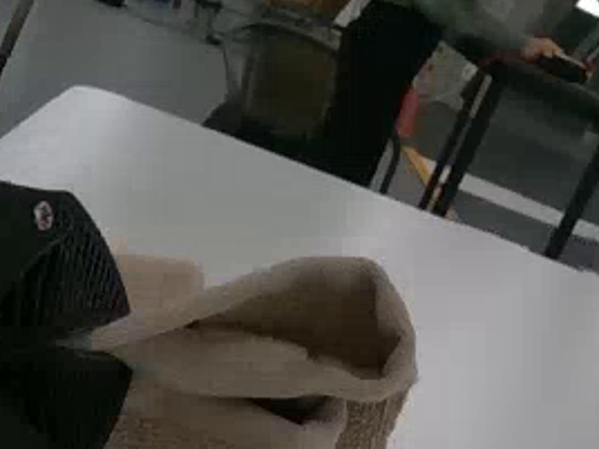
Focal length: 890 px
(1) Roughly how much farther back than point (x=526, y=383) is point (x=548, y=316), in cm?
Solution: 15.9
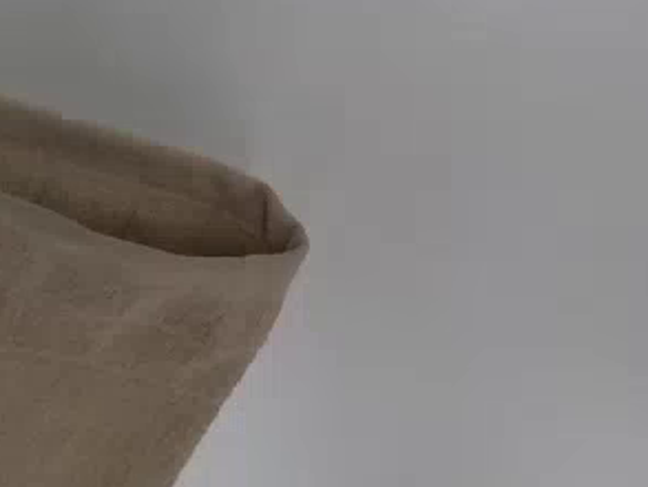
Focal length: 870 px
(2) Roughly how much farther back than point (x=85, y=12) is point (x=436, y=138), in cm?
Solution: 8.3
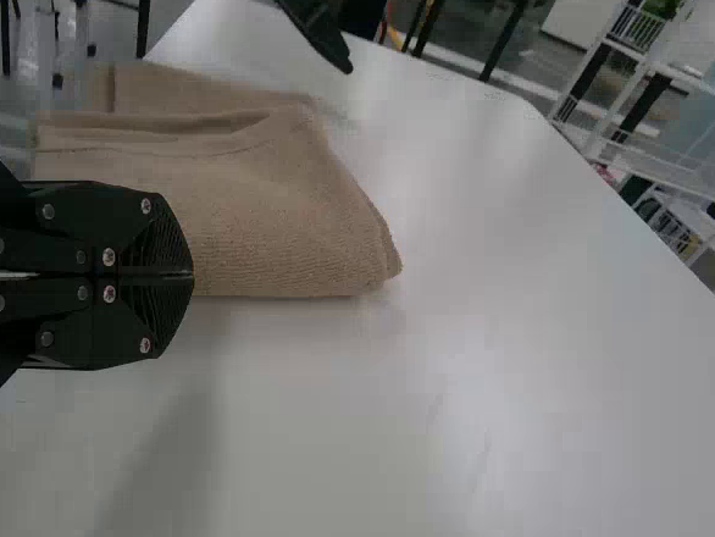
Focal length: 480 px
(3) Roughly how much farther back than point (x=66, y=486) is the towel near (x=264, y=191), in cm?
Solution: 10.3
